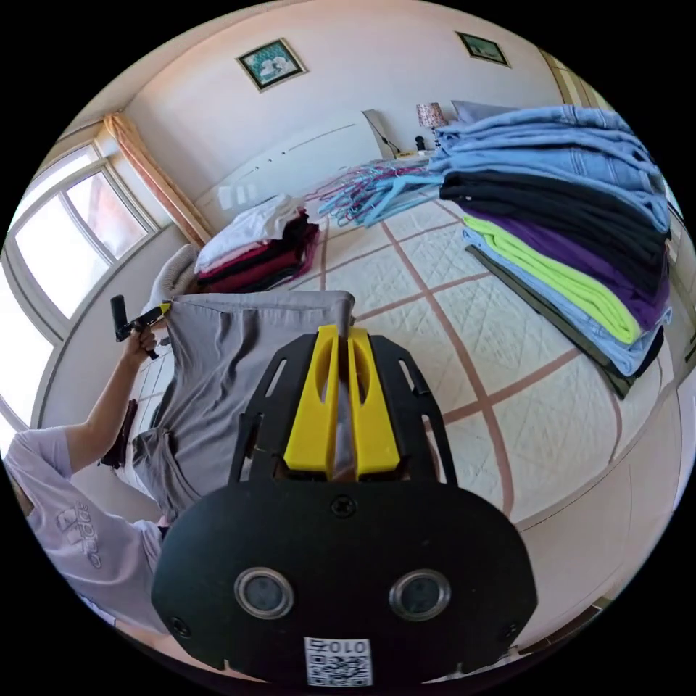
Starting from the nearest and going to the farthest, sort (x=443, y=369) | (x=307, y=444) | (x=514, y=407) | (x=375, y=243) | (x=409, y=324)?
1. (x=307, y=444)
2. (x=514, y=407)
3. (x=443, y=369)
4. (x=409, y=324)
5. (x=375, y=243)

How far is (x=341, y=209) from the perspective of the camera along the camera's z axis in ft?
2.109

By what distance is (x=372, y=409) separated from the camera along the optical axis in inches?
2.97

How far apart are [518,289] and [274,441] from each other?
1.171 ft

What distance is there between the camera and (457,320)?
0.839ft

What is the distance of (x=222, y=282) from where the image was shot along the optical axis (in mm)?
478

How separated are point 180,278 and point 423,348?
761 millimetres

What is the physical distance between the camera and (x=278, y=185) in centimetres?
143.9

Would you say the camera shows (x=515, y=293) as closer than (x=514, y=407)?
No

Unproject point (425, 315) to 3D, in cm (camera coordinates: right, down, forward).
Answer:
(11.4, -5.9, 28.0)

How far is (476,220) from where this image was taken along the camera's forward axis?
268 mm

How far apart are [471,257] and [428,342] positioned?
218 mm

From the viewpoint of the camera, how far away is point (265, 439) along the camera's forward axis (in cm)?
6.4

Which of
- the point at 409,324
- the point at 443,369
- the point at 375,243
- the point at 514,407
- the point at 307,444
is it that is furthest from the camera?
the point at 375,243

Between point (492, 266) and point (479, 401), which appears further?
point (492, 266)

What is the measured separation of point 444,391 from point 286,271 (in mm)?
426

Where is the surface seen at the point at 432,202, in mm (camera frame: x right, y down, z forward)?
(253, -454, 472)

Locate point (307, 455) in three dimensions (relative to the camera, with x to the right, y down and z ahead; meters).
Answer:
(-0.013, 0.033, 0.061)

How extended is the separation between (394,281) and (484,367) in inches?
8.47

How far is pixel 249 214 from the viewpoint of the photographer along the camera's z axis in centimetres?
42.7

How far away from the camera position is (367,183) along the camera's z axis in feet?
1.938

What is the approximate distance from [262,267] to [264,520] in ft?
1.679

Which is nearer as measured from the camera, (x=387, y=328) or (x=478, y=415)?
(x=478, y=415)
